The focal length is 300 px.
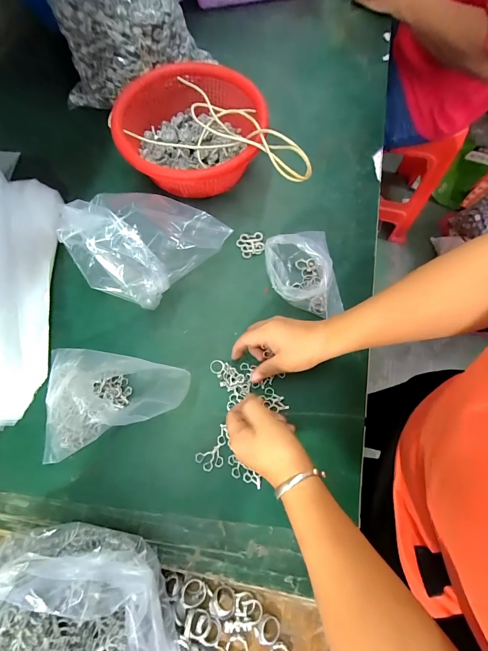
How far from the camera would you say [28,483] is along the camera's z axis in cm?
36.7

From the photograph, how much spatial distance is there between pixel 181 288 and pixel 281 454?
27.2 centimetres

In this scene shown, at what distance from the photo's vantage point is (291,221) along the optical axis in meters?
0.495

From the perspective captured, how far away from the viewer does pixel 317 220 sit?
0.492m

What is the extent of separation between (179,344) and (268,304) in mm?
143

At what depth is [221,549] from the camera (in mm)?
351

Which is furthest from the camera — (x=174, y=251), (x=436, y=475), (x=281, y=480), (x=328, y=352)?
(x=174, y=251)

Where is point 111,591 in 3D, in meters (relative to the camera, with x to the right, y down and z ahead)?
(-0.114, 0.229, 0.259)

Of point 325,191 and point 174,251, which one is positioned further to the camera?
point 325,191

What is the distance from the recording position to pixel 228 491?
36.7 centimetres

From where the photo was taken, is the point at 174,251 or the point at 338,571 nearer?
the point at 338,571

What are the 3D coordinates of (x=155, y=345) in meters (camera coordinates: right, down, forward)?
(-0.126, 0.029, 0.428)

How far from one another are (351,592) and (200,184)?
47.5 centimetres

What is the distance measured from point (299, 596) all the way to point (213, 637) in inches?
4.14

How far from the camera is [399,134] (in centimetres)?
80.1

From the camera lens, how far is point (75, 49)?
49.9 centimetres

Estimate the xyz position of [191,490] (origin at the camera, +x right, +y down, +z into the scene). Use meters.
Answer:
(-0.065, 0.203, 0.369)

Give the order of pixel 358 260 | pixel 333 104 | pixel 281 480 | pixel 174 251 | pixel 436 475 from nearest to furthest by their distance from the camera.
pixel 436 475 < pixel 281 480 < pixel 174 251 < pixel 358 260 < pixel 333 104

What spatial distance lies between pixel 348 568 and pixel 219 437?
198 millimetres

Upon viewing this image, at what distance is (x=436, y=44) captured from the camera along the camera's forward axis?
2.065 feet

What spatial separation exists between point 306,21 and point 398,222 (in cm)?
76.4

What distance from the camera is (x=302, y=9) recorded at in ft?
2.053

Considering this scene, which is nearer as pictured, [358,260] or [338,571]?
[338,571]
